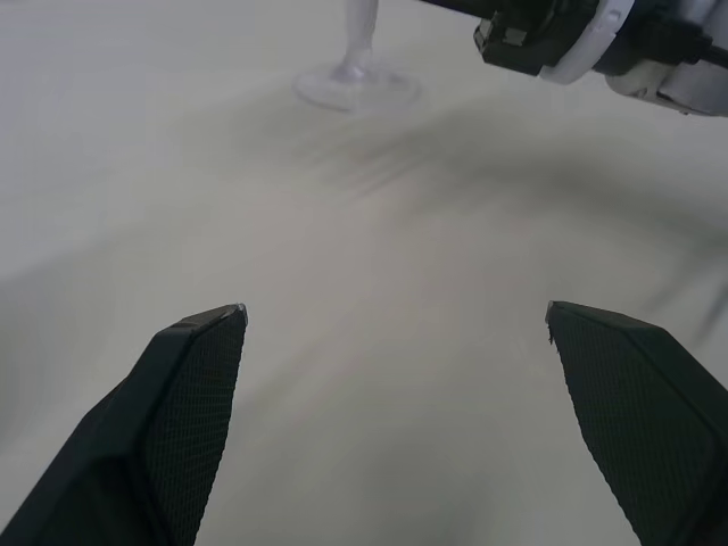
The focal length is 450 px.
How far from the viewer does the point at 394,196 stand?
0.876 feet

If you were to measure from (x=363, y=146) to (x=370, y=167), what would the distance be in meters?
0.024

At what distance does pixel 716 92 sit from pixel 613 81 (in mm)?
42

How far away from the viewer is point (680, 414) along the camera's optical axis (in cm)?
6.4

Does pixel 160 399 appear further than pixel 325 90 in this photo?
No

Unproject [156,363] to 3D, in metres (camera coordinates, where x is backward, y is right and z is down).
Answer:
(-0.069, -0.032, 0.014)

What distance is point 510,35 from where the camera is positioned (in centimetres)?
18.1

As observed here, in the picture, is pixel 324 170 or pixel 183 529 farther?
pixel 324 170

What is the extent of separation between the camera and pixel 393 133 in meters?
0.315

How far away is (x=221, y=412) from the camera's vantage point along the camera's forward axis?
0.086 meters

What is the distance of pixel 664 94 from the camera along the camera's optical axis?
207mm

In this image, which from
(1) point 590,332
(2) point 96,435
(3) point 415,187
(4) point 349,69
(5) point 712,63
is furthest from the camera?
(4) point 349,69

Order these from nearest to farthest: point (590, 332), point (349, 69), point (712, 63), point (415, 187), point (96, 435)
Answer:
point (96, 435), point (590, 332), point (712, 63), point (415, 187), point (349, 69)

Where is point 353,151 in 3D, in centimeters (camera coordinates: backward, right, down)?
(-29.4, -0.7, -8.1)

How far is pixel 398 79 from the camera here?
366 mm

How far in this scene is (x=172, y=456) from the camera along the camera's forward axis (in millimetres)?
65

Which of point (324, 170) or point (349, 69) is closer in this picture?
point (324, 170)

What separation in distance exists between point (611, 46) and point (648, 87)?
4.2cm

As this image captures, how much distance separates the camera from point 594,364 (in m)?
0.085

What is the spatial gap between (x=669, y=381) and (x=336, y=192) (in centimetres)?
21.7

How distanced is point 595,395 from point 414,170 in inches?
8.73

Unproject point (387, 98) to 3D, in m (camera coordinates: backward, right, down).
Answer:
(-0.347, 0.018, -0.138)

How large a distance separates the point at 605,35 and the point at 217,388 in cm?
18.9
